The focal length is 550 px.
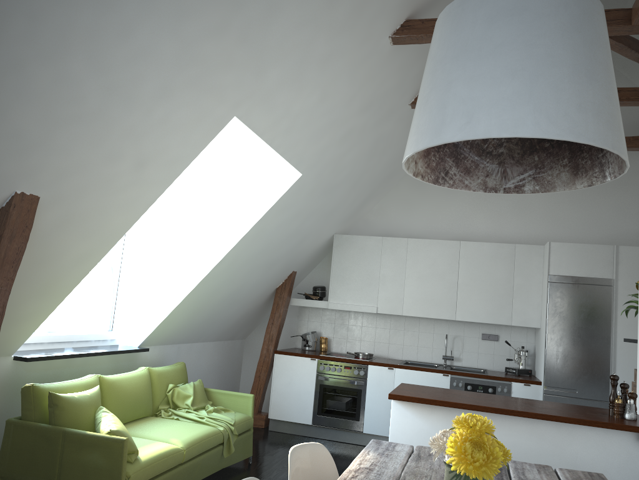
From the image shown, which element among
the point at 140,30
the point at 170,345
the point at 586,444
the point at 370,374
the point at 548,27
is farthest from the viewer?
the point at 370,374

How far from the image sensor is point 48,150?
8.51 feet

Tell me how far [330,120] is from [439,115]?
287cm

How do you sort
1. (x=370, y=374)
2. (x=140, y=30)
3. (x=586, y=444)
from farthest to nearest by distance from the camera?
1. (x=370, y=374)
2. (x=586, y=444)
3. (x=140, y=30)

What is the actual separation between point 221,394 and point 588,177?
4.09 meters

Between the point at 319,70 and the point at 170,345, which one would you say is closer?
the point at 319,70

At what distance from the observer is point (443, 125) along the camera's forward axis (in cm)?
163

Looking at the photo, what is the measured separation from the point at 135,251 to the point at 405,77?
2935 mm

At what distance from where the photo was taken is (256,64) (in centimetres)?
324

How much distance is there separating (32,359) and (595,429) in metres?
3.65

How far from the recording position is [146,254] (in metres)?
5.12

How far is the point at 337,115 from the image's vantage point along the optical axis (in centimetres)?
448

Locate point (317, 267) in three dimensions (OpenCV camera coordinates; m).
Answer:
(-0.03, 0.36, 7.25)

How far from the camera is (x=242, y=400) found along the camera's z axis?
512 centimetres

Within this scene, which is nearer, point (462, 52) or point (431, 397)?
point (462, 52)

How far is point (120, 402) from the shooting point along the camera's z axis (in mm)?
4122

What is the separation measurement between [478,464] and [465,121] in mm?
1006

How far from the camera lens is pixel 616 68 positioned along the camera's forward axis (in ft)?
21.7

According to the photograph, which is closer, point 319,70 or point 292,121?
point 319,70

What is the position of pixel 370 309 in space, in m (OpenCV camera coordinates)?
(0.60, 0.82, 6.50)

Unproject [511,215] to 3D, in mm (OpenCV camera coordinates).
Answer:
(2321, -298, 6693)

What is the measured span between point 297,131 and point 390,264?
2780 millimetres

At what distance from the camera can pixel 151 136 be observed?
3038 millimetres
